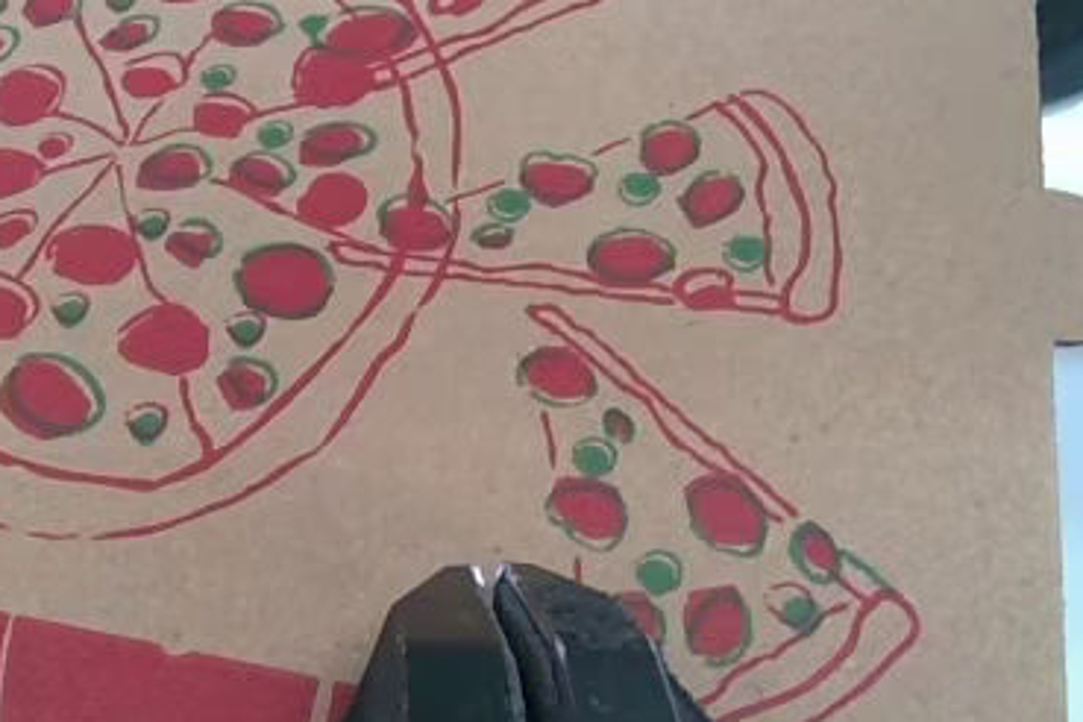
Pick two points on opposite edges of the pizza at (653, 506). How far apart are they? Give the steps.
Real size ≈ 4.3 cm
Opposite edges: (517, 370), (847, 700)
Size in the image = √((847 - 517)² + (700 - 370)²) = 467 px
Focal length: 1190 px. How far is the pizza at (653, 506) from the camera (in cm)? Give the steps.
Distance = focal length · real size / size in the image = 1190 · 4.3 / 467 = 11.0 cm
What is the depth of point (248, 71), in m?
0.143
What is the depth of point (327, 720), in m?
0.100
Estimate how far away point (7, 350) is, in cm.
12.3
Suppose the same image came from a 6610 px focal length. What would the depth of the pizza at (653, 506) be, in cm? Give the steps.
Distance = focal length · real size / size in the image = 6610 · 4.3 / 467 = 60.9 cm
